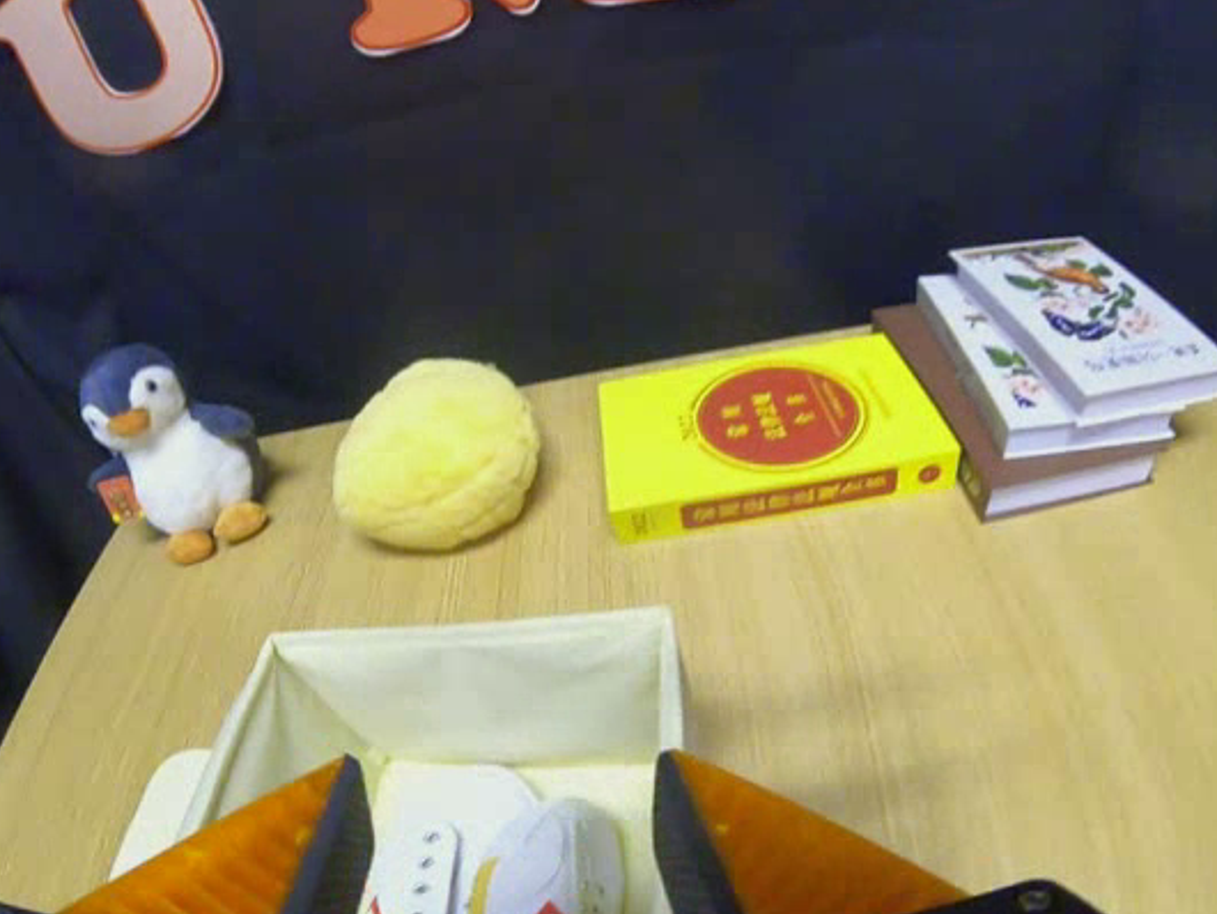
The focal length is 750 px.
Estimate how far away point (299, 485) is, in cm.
74.3
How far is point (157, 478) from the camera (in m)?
0.64
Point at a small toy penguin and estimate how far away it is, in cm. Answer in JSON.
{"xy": [187, 453], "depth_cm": 64.6}
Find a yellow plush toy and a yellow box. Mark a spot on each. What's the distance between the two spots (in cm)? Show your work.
Yellow plush toy: pixel (442, 442), depth ≈ 54.6 cm
Yellow box: pixel (779, 430), depth ≈ 53.9 cm
Difference in the image plane ≈ 25.2 cm
Depth difference = 54.6 - 53.9 = 0.7 cm
Straight-line distance = √(difference in the image plane² + depth difference²) = √(25.2² + 0.7²) = 25.2 cm
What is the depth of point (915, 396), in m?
0.53
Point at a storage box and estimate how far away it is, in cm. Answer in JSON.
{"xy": [543, 694], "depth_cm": 33.1}
